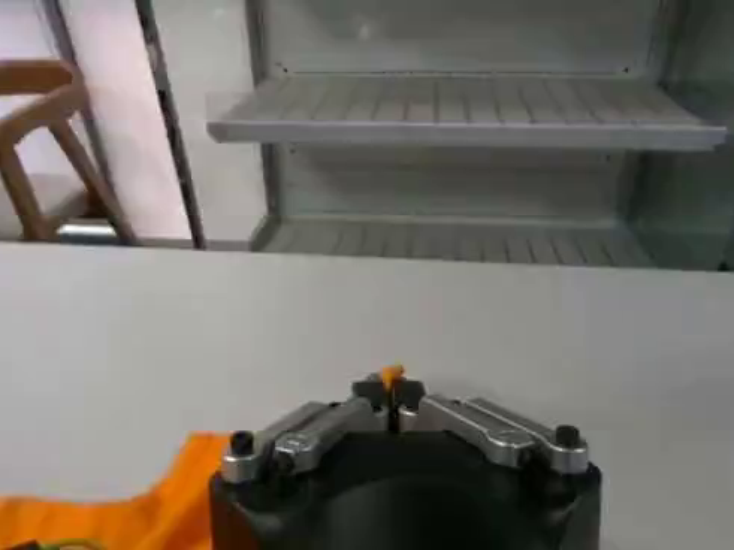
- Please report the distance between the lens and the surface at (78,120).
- About 163 cm.
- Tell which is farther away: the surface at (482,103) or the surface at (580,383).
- The surface at (482,103).
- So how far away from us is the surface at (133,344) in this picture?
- About 30 cm.
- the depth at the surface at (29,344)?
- About 30 cm.
